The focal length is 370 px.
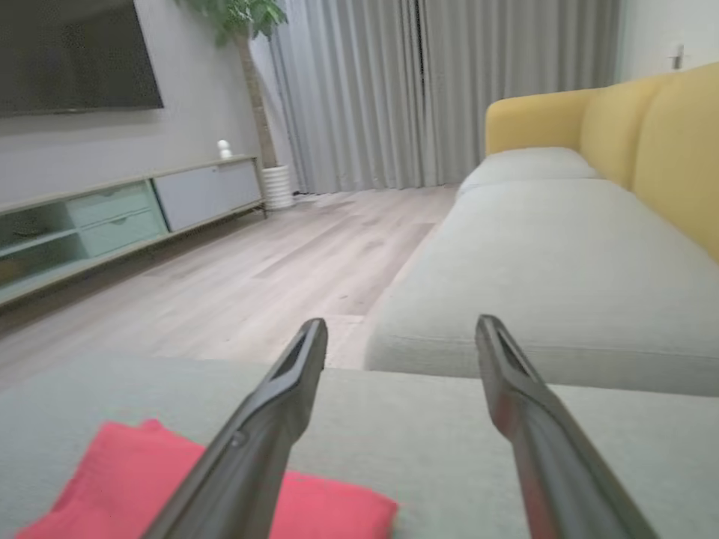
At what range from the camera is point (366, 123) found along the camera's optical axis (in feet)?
11.92

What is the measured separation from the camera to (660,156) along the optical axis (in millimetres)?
961

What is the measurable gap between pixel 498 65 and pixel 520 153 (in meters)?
1.32

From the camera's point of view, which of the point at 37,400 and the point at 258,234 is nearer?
the point at 37,400

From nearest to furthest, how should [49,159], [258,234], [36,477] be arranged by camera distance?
[36,477] < [49,159] < [258,234]

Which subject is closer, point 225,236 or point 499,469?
point 499,469

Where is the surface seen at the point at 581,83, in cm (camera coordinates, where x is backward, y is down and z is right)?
(-285.9, -149.1, 176.8)

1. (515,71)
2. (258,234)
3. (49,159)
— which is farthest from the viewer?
(515,71)

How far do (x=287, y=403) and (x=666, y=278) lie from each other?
2.038ft

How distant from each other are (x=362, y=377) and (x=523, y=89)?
3382 mm

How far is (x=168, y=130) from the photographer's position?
8.928ft

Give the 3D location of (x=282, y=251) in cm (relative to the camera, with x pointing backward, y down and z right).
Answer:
(-220.8, -10.3, -44.0)

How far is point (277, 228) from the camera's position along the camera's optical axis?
2.76m

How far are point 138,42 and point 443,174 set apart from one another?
8.056 ft

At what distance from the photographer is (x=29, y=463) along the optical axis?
1.061 feet

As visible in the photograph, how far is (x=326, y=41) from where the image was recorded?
3.52 meters

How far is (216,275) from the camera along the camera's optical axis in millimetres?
1952

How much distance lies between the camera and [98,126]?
2.31 metres

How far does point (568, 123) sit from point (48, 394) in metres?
2.65

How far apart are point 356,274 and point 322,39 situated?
2820 millimetres

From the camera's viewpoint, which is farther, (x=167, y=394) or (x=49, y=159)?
(x=49, y=159)

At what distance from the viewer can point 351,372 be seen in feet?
1.34

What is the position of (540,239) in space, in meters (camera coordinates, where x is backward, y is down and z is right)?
(-0.680, -0.057, 0.345)
